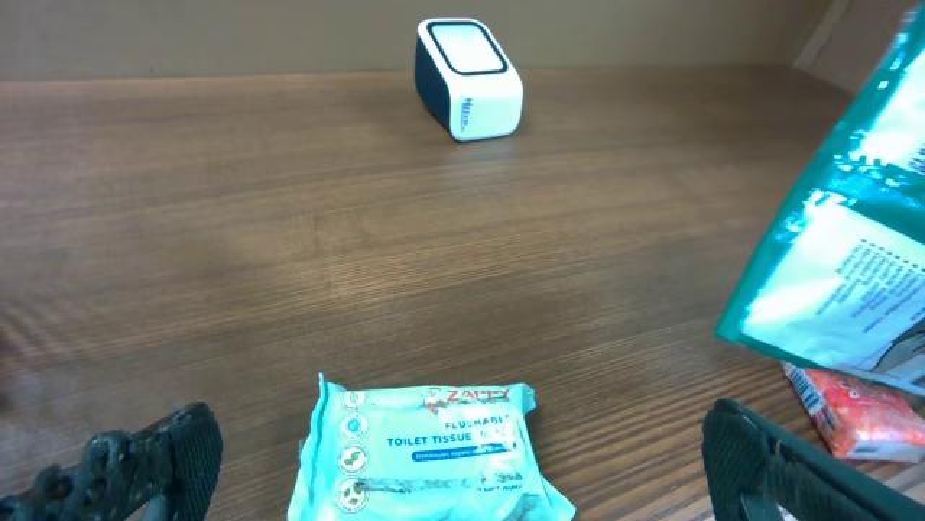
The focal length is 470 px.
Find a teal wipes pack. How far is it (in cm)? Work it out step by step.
Position in the image: (419, 450)
Opposite edges: (302, 448), (532, 448)
Apparent size = 532 - 302 = 230 px
True size ~ 10.9 cm
Depth = focal length * true size / apparent size = 470 * 10.9 / 230 = 22.3 cm
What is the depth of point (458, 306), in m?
0.329
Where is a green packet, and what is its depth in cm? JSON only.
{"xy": [827, 304], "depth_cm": 22.8}
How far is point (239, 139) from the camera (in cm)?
44.8
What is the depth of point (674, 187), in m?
0.493
